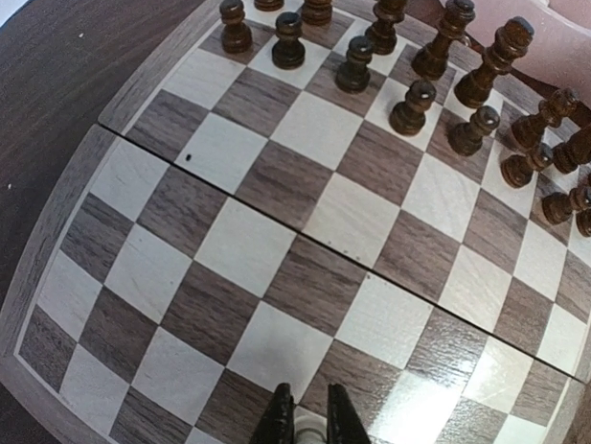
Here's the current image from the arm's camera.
the spot at pixel (391, 218) z-depth = 12.5 cm
depth at the spot at pixel (525, 399) = 10.6 cm
the spot at pixel (329, 360) distance to camera = 11.2 cm
point-to-point distance the spot at pixel (579, 268)–the spot at pixel (329, 360) = 13.7 cm
